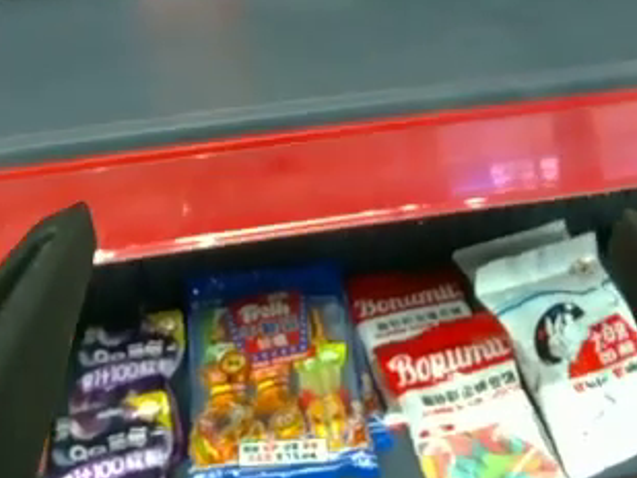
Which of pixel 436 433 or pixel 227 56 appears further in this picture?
pixel 436 433

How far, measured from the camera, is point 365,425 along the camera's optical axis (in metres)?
0.57

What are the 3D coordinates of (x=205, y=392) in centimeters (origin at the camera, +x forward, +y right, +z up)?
(59.0, -10.1, -13.6)

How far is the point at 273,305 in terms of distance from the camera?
657mm

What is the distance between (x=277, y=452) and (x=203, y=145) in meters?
0.38

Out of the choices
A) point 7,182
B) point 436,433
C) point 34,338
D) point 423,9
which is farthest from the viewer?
point 436,433

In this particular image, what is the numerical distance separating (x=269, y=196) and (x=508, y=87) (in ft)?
0.33

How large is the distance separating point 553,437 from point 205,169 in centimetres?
47.0

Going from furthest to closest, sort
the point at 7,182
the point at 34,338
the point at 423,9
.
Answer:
the point at 423,9, the point at 7,182, the point at 34,338

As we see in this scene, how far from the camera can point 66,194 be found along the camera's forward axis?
0.786ft

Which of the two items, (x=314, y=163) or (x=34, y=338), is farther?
(x=314, y=163)

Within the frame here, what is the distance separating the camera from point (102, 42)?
29.7cm

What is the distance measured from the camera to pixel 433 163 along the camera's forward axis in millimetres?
255

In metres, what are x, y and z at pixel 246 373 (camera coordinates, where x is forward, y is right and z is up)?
(0.603, -0.066, -0.122)

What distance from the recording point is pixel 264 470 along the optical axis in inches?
21.41

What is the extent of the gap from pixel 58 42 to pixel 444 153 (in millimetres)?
178

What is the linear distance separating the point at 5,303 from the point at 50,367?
0.041 ft

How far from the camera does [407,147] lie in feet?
0.82

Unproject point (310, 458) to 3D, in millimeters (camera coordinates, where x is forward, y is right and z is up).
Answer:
(550, -7, -181)

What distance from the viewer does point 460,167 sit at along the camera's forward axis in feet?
0.84

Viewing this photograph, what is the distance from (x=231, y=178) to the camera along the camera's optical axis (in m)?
0.25

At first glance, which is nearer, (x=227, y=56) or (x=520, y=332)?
(x=227, y=56)

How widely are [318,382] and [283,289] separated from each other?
0.363 feet
